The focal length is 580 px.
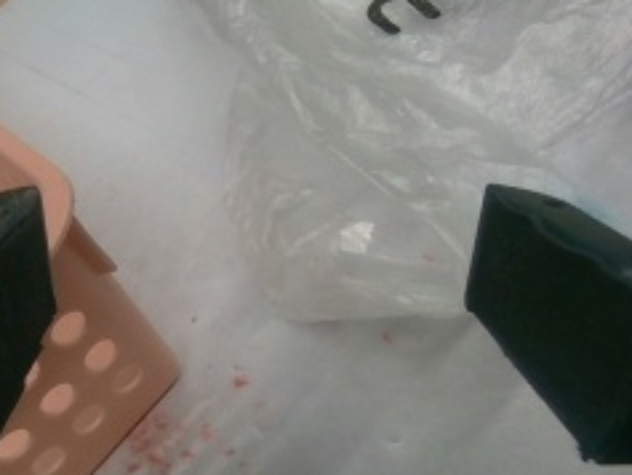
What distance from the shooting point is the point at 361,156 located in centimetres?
21.4

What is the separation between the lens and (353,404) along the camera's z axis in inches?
6.35

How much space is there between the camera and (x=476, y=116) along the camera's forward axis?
0.215 meters

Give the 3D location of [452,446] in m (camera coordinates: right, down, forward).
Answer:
(0.034, 0.053, 0.150)

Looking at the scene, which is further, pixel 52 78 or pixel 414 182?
pixel 52 78

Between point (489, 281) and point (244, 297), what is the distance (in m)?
0.101

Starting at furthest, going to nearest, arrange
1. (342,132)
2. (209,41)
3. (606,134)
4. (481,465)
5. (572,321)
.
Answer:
(209,41) > (342,132) > (606,134) > (481,465) > (572,321)

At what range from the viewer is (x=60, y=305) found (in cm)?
12.3

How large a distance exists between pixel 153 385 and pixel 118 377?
0.65 inches

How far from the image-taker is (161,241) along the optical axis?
0.214 m

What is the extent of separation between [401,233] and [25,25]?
29.5cm

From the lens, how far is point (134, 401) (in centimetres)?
16.1

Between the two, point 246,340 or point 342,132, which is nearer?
point 246,340

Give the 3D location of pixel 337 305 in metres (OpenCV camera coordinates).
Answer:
(0.006, 0.021, 0.181)

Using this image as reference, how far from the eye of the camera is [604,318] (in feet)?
0.265

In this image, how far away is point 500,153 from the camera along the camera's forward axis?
202mm

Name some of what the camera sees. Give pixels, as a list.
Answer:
- clear plastic bag [412, 110]

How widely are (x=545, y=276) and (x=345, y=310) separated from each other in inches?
3.66
